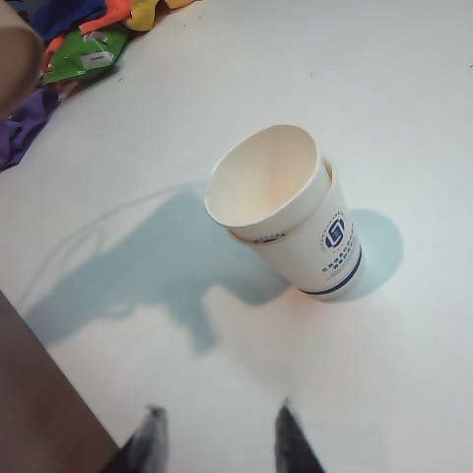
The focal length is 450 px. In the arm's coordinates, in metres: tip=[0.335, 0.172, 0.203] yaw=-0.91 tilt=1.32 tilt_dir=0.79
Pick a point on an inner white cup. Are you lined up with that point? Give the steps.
Inner white cup: pixel (270, 182)
Going straight down, the gripper lands: below the image
Offset right in the image ≈ -0.034 m
Offset up in the image ≈ 0.181 m
Image right, in the arm's axes = (cos(yaw), sin(yaw)) = (cos(-0.91), sin(-0.91)) = (0.614, -0.790)
Image up, in the arm's axes = (-sin(yaw), cos(yaw)) = (0.790, 0.614)
Move = offset right · image right + offset up · image up = -0.034 · (0.614, -0.790) + 0.181 · (0.790, 0.614) = (0.122, 0.138) m
Target = tip + move = (0.335, 0.172) + (0.122, 0.138) = (0.457, 0.310) m
Length of the move = √(0.122² + 0.138²) = 0.184 m
Lined up (within 0.02 m)? 0.184 ≥ 0.02, so no
